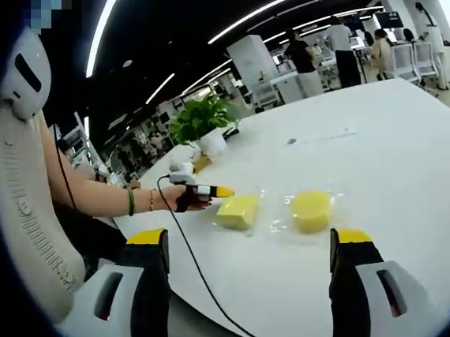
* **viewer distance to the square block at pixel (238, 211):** 14.3 in
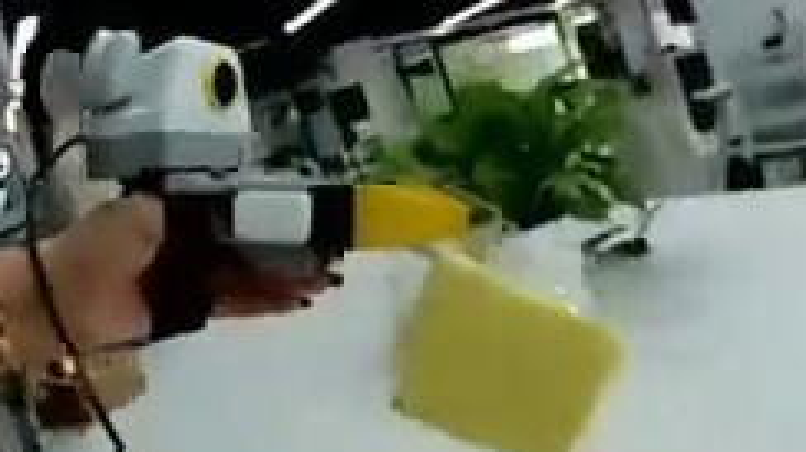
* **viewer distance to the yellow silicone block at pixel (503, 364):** 11.4 in
